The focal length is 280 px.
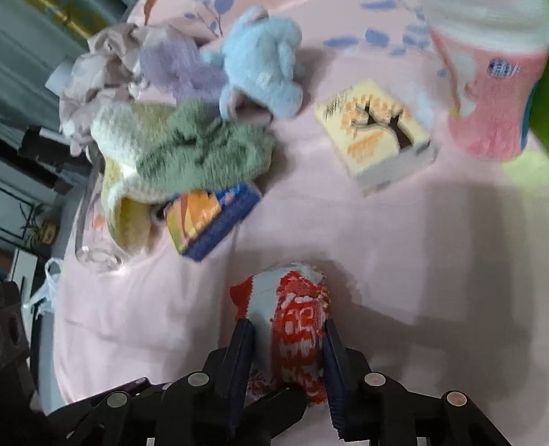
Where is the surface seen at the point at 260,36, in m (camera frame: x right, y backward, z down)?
(-0.012, -0.175, -0.142)

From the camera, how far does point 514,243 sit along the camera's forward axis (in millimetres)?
103

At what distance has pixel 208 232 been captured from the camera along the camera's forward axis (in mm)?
189

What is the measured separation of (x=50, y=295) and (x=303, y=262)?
0.93m

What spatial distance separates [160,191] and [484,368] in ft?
0.78

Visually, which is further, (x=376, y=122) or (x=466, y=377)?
(x=376, y=122)

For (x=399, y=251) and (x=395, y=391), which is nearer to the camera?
(x=395, y=391)

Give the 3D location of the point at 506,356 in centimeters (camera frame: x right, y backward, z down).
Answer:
(10.9, -8.4, 5.8)

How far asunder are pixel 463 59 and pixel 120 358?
322mm

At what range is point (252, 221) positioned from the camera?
0.19m

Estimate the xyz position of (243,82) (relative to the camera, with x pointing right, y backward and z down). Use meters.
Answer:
(-0.024, -0.189, -0.106)

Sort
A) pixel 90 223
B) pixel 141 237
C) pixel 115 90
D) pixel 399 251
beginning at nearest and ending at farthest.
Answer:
1. pixel 399 251
2. pixel 141 237
3. pixel 90 223
4. pixel 115 90

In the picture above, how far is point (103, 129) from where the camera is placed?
189 mm

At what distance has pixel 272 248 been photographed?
0.17 m

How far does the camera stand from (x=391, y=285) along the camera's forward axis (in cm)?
12.9

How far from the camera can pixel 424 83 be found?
174mm

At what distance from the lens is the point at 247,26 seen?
0.18 m

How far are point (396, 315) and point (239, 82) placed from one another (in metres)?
0.19

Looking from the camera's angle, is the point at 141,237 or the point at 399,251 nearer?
the point at 399,251

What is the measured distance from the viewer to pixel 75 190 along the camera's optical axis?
1.78m

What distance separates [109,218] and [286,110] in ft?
0.54

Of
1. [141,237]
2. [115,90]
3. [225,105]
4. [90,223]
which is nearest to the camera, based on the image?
[225,105]

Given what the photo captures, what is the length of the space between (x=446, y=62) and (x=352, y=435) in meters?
0.16
